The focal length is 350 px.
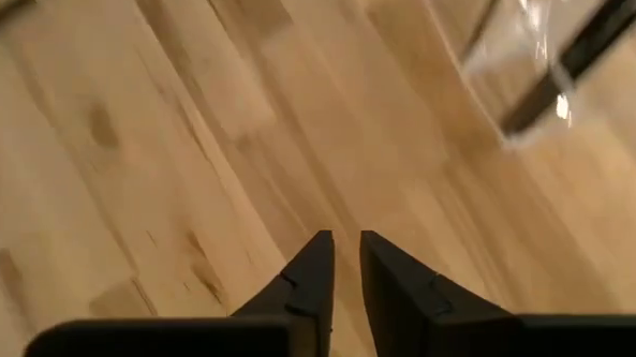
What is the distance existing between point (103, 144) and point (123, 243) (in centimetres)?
7.1

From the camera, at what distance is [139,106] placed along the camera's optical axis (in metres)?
0.243

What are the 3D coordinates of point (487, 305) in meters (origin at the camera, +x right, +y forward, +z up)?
(0.031, 0.063, -0.023)

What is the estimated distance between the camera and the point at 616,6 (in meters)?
0.155

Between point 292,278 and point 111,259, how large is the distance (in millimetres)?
214

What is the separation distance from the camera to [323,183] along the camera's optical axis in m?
0.230

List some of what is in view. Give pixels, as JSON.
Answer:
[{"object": "holder", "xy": [537, 65]}]

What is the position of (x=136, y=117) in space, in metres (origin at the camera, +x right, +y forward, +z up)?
(-0.127, 0.242, 0.043)

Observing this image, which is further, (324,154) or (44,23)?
(44,23)

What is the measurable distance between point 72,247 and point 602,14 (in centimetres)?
33.3

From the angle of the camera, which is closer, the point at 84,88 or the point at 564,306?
the point at 564,306

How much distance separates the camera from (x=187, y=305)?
8.96 inches

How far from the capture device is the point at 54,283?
9.22 inches

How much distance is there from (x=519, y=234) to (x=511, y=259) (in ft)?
0.057

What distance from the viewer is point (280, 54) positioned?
0.240 metres

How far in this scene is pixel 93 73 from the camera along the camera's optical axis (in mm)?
247

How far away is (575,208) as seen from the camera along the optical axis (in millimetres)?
219
